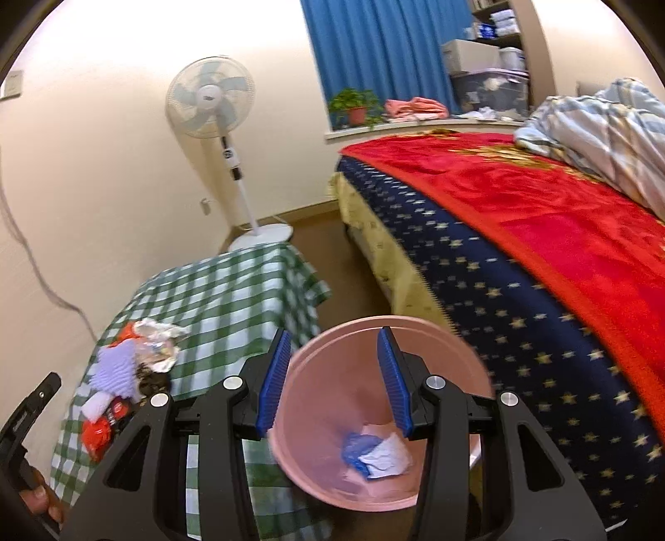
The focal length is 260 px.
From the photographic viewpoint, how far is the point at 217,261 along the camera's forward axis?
0.572m

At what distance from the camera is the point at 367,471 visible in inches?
14.12

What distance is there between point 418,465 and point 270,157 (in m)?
1.559

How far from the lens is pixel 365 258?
1.133 metres

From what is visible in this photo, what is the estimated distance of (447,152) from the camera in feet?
1.787

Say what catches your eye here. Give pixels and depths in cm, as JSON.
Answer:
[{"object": "white paper wad", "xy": [387, 456], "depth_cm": 36.8}, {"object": "fan", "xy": [209, 104], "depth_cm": 88.8}, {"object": "blue scrap", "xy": [353, 452], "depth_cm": 37.9}]

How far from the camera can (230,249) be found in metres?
1.383

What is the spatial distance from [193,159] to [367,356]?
135.5 cm

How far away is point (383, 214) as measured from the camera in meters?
0.489

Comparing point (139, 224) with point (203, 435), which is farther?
point (139, 224)

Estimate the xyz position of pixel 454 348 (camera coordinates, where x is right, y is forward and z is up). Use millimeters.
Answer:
(151, 282, -93)

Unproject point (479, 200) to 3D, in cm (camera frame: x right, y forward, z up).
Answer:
(18.7, 27.8, 9.3)

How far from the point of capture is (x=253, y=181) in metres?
1.437

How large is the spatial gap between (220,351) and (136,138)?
89.0 centimetres

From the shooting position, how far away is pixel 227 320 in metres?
0.390

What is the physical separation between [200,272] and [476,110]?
2.339 m

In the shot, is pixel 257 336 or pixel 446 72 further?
pixel 446 72

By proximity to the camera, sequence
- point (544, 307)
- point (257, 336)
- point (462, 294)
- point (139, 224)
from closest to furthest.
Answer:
point (544, 307), point (462, 294), point (257, 336), point (139, 224)
